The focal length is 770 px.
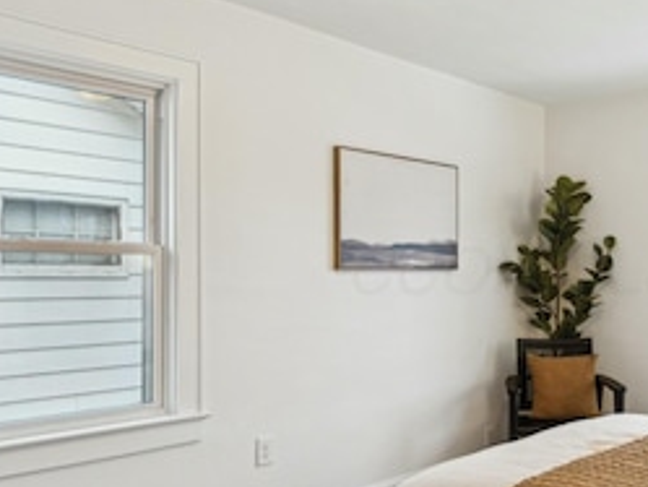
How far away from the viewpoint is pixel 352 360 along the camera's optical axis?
3.88 m

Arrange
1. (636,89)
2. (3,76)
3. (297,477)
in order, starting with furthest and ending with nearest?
(636,89) > (297,477) > (3,76)

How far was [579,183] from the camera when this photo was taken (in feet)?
15.2

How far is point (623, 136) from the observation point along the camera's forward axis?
4.46 metres

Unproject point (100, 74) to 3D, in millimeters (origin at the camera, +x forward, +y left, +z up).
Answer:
(3191, 784, 624)

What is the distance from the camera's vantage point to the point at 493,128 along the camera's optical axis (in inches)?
181

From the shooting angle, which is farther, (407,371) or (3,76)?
(407,371)

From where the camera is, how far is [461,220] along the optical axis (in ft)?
14.4

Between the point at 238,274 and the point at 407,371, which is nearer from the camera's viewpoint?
the point at 238,274

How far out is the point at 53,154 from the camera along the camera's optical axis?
3145 mm

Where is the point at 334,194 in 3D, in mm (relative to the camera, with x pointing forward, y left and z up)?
(3819, -75, 236)

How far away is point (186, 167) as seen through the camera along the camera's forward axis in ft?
10.9

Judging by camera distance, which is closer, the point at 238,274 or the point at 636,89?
the point at 238,274

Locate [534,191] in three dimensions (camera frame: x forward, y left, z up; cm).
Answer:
(484, -136, 34)

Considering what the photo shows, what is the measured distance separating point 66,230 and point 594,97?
3076mm

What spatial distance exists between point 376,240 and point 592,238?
1.54 m

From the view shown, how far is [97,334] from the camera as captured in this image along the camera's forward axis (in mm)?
3234

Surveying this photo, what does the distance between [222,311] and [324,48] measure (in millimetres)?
1329

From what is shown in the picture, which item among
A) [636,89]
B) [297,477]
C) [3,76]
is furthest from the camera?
[636,89]

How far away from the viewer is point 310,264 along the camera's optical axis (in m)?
3.74

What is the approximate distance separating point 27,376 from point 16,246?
46 cm

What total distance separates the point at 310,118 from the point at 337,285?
0.80m

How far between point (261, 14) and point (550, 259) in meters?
2.24
